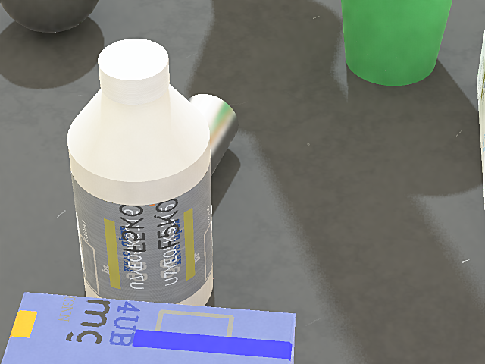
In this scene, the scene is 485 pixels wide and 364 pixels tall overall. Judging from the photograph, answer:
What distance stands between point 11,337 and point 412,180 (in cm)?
39.9

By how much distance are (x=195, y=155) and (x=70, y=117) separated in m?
0.19

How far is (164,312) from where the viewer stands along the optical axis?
331 mm

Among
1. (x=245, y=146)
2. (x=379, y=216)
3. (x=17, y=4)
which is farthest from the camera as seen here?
(x=17, y=4)

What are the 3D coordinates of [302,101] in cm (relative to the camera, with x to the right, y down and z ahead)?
(3.5, -4.7, 74.3)

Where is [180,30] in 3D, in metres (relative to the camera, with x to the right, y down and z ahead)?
(-0.039, -0.095, 0.798)

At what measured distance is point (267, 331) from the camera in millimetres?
326

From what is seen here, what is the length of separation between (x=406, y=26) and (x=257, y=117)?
0.326 feet

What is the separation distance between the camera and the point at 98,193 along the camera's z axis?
55.7 centimetres

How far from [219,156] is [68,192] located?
0.274ft

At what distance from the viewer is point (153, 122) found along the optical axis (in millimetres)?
545

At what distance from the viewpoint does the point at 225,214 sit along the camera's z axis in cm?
67.1

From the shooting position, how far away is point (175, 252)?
58.1cm

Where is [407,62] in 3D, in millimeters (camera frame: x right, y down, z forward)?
(96, -70, 742)

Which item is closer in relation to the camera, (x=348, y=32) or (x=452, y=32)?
(x=348, y=32)

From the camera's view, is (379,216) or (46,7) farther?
(46,7)

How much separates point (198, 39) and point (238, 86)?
53 mm

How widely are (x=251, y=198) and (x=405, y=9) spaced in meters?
0.14

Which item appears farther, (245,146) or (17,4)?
(17,4)

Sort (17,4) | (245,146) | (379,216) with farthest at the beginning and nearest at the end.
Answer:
(17,4) > (245,146) > (379,216)

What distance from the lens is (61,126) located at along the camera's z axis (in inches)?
28.61

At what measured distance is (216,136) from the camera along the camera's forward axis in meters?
0.68

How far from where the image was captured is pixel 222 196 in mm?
682
